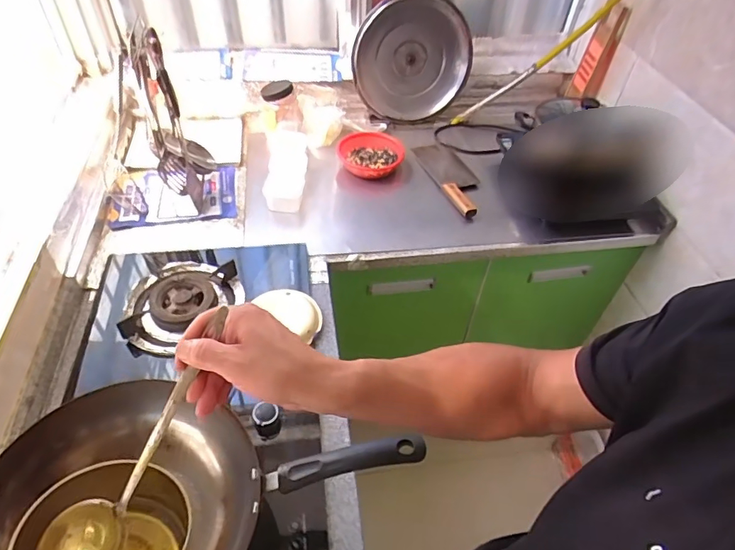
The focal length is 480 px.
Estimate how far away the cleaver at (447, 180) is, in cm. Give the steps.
Edges: (413, 148), (472, 218)
True size ≈ 23.8 cm
Size in pixels = √((472 - 413)² + (218 - 148)²) = 92 px
Distance = focal length · true size / size in pixels = 480 · 23.8 / 92 = 124.2 cm
